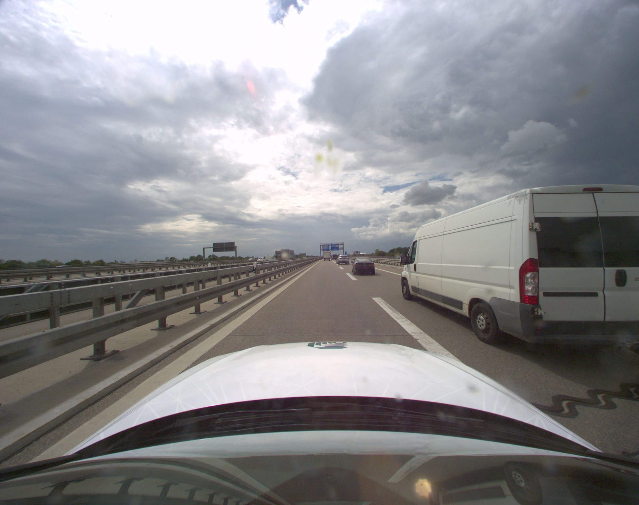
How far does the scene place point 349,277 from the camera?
16.6 meters

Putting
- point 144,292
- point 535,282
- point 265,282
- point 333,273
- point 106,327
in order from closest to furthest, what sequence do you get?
point 535,282, point 106,327, point 144,292, point 265,282, point 333,273

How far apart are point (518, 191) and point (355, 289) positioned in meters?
7.53

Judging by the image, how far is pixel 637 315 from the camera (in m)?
2.60

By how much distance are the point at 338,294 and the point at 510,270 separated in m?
6.26

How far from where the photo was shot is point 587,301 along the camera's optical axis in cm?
260

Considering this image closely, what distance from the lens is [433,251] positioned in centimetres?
600

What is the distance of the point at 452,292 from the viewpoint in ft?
16.7

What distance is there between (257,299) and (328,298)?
247 centimetres

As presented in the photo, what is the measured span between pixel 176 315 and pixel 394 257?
1290 inches

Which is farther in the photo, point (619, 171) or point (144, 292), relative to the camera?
point (144, 292)

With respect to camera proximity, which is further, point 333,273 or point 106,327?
point 333,273

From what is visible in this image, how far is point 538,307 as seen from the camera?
2956 mm

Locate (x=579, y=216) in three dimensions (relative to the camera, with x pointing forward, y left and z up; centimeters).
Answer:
(261, -279, 37)

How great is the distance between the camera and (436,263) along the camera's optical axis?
18.9ft

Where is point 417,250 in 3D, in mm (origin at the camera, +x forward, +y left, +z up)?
(7167, -2793, 27)

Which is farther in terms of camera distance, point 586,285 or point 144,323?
point 144,323

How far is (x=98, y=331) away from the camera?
10.2ft

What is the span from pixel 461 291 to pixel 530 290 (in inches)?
62.3

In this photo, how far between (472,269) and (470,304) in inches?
25.2

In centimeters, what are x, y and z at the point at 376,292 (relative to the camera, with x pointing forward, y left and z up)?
(959, -210, -164)

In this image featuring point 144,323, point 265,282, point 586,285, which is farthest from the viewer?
point 265,282

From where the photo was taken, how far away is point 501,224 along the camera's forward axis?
3.67 meters
